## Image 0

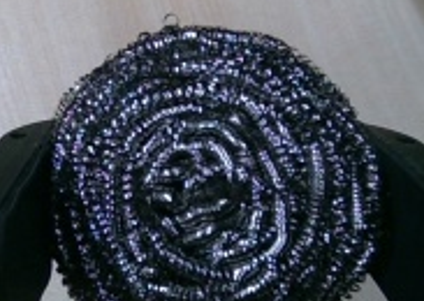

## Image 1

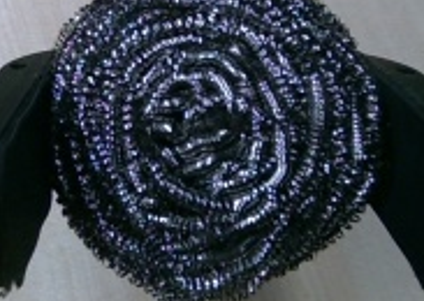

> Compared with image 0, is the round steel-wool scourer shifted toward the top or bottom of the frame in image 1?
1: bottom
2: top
2
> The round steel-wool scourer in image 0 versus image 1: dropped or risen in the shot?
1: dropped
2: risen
1
